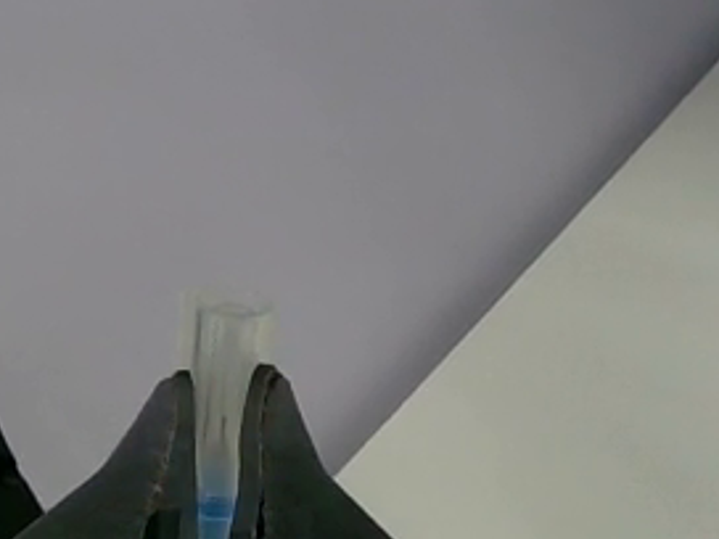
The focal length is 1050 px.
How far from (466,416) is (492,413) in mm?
22

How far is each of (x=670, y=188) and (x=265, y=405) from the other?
60.3 cm

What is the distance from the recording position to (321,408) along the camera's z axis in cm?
72.5

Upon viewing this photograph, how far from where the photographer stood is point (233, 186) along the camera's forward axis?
0.659 meters

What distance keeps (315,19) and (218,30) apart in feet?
0.209

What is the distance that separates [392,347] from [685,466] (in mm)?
250

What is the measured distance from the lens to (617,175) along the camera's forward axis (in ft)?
2.425

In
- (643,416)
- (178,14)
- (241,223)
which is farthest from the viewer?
(241,223)

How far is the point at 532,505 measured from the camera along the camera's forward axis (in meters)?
0.574

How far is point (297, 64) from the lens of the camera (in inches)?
25.79

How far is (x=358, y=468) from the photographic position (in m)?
0.689

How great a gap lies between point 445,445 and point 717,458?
7.04 inches

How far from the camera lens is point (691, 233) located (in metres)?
0.649

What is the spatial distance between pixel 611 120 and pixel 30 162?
16.06 inches

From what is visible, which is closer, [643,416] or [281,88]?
[643,416]

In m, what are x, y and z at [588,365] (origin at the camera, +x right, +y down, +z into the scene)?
(0.132, 0.056, 0.624)

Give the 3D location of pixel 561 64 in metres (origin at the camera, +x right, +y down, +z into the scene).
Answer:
(0.137, -0.141, 0.734)

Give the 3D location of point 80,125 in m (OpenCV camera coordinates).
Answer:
(-0.166, -0.086, 0.609)

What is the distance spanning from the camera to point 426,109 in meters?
0.700

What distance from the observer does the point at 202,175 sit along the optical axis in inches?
25.49

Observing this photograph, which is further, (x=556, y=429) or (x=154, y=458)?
(x=556, y=429)

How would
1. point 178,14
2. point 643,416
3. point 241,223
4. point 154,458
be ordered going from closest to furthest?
point 154,458 < point 643,416 < point 178,14 < point 241,223
